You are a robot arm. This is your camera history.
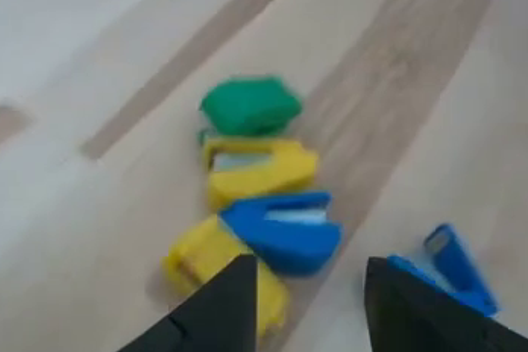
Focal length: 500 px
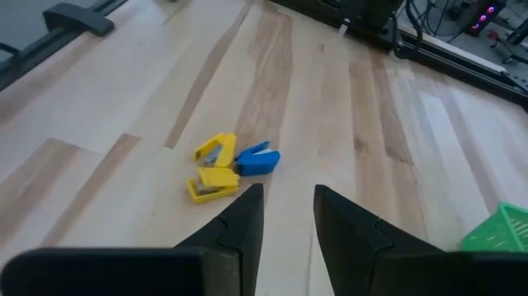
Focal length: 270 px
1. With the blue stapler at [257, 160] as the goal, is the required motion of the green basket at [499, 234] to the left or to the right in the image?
left
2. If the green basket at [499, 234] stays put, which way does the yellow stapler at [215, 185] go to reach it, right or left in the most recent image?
right
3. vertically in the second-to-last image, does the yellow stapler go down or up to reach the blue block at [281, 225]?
down
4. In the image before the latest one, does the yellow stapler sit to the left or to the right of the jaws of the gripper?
left
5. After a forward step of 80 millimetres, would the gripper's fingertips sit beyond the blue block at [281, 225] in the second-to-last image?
yes
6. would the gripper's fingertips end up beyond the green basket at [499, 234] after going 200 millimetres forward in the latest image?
yes
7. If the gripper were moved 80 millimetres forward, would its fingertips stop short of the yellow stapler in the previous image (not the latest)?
no
